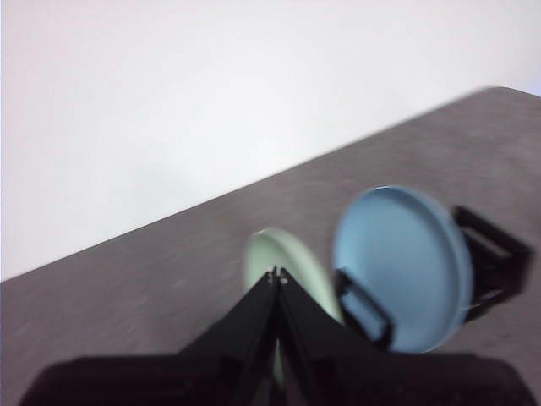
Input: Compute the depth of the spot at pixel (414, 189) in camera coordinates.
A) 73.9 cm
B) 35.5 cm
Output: A
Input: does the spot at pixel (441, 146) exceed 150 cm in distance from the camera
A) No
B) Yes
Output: A
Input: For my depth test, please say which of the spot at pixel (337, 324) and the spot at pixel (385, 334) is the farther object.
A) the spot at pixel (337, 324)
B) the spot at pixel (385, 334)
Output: B
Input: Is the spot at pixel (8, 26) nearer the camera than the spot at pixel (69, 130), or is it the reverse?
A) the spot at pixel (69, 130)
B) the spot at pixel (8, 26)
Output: B
